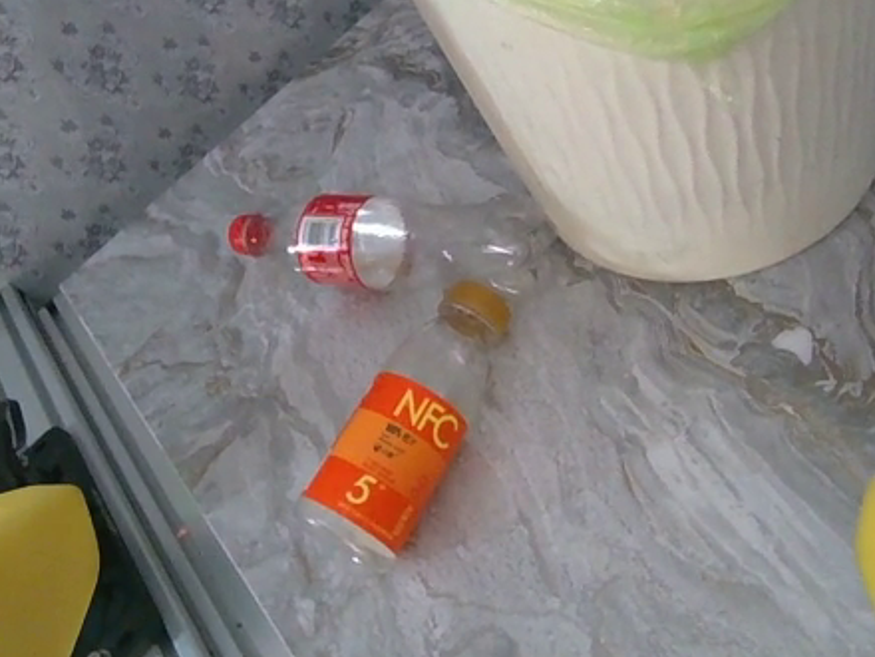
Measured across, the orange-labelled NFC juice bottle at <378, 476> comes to 54 millimeters.
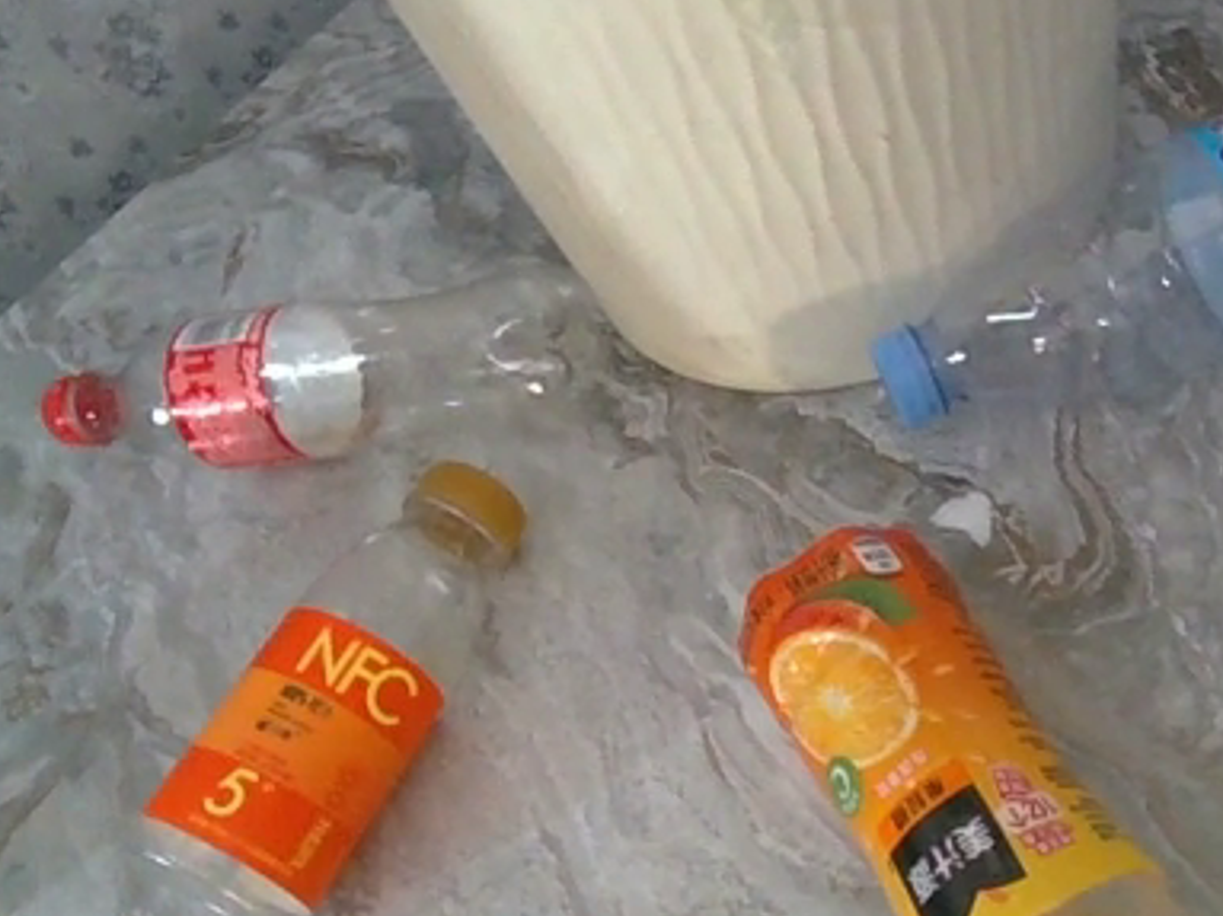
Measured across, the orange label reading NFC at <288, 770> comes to 55 millimeters.
